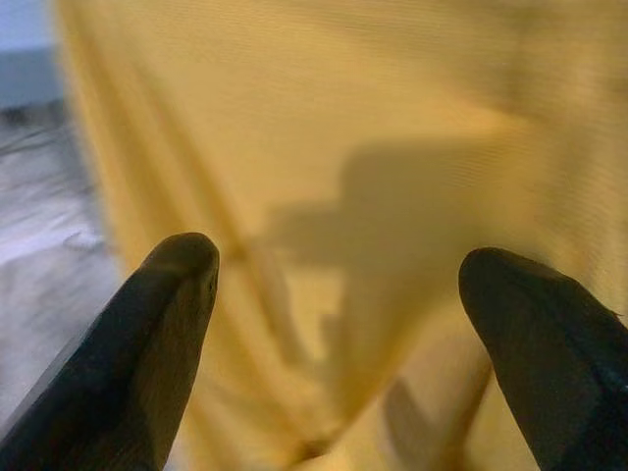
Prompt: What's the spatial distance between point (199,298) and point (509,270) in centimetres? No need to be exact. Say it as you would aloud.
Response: Seven centimetres

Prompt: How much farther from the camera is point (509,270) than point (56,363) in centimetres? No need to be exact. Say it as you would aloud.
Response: Two centimetres

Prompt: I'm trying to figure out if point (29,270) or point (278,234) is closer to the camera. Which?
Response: Point (278,234)

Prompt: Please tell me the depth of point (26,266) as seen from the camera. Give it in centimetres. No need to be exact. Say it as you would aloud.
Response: One hundred two centimetres

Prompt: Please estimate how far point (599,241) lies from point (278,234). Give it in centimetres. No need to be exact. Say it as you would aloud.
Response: Eleven centimetres

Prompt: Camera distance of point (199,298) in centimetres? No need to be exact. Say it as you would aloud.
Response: Eight centimetres

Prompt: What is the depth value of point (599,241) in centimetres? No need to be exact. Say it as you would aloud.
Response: Eight centimetres

